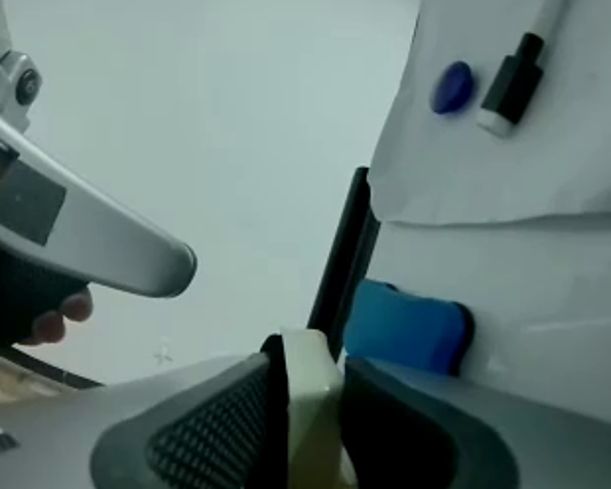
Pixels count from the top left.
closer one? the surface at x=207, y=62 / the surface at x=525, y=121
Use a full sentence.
In this photo, of the surface at x=207, y=62 and the surface at x=525, y=121, the one closer to the camera is the surface at x=525, y=121.
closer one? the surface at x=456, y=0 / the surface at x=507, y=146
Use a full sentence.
In this photo, of the surface at x=456, y=0 and the surface at x=507, y=146, the one closer to the camera is the surface at x=507, y=146.
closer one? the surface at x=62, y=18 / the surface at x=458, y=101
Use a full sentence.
In this photo, of the surface at x=62, y=18 and the surface at x=458, y=101, the one closer to the camera is the surface at x=458, y=101.
